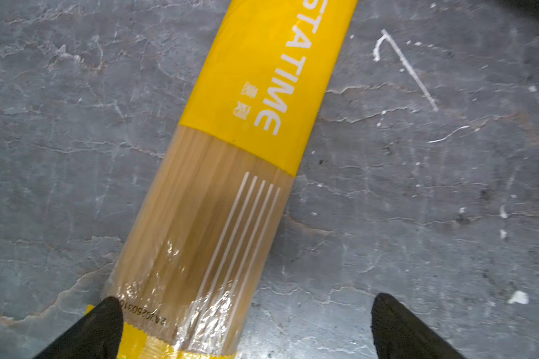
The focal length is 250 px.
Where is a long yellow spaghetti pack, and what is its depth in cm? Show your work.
Pixel: (186, 274)
Edges: (171, 142), (291, 184)
Apparent size = √((291 - 171)² + (184 - 142)²) = 127 px
Actual size ≈ 7.9 cm
Depth = focal length · actual size / apparent size = 250 · 7.9 / 127 = 15.6 cm
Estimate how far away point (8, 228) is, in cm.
17.1
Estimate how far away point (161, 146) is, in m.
0.182
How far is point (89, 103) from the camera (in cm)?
18.5
